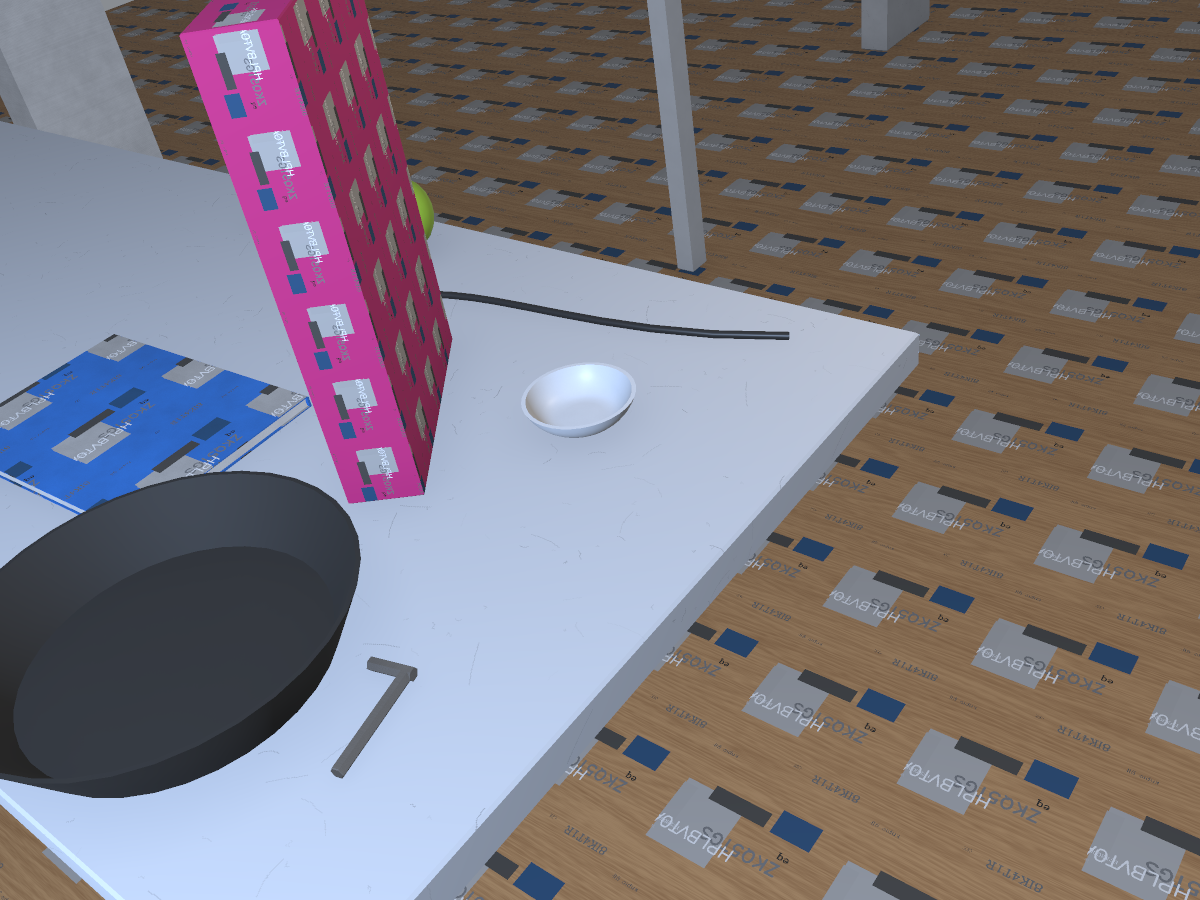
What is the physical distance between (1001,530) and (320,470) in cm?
114.0

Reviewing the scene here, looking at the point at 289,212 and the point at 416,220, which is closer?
the point at 289,212

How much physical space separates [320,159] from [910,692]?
107.7 centimetres

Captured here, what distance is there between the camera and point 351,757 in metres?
0.579

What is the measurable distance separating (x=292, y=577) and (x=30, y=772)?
17.7cm

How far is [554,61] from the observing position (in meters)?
3.582

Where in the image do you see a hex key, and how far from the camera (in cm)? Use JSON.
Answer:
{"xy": [378, 711], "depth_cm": 59.9}

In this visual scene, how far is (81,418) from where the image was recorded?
0.880 m

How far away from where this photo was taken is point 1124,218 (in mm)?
2283

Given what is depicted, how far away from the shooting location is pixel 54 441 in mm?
858

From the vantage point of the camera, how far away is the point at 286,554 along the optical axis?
2.361ft

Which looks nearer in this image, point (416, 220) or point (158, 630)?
point (158, 630)

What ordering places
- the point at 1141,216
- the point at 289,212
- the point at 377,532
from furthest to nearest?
the point at 1141,216, the point at 377,532, the point at 289,212

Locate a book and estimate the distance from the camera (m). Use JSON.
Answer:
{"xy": [133, 423], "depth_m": 0.863}

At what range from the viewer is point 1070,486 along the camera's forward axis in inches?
66.11

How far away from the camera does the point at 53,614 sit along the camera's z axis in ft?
2.281

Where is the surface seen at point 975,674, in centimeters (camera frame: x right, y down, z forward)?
(47.4, 28.3, 142.9)

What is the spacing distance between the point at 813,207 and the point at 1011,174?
1.452 ft

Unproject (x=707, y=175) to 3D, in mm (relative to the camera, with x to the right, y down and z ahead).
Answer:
(260, -663, 2735)
